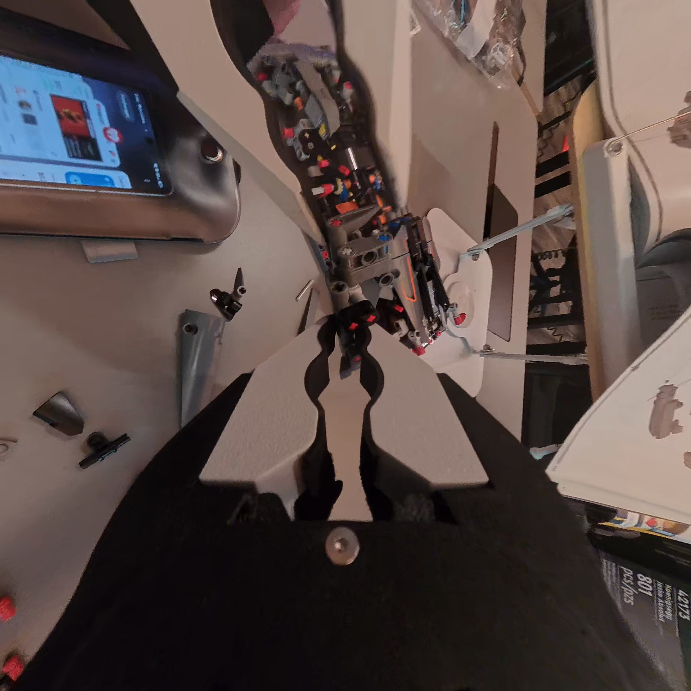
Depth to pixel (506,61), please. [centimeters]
~44.9 cm
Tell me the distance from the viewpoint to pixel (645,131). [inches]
~8.7 in
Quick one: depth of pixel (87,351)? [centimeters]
~16.3 cm
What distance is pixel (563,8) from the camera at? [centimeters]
~172.2 cm
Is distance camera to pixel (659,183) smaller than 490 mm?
Yes
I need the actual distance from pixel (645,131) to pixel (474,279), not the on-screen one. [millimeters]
~214 mm
